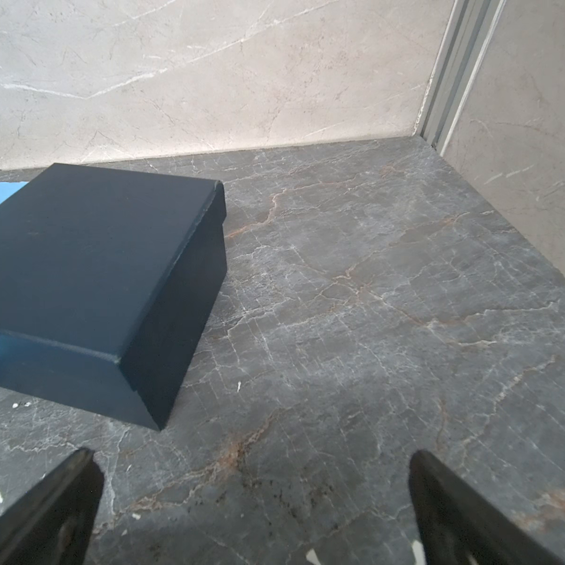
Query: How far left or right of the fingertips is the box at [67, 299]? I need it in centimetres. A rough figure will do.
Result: 9 left
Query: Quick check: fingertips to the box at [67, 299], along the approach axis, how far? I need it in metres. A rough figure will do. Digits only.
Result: 0.06
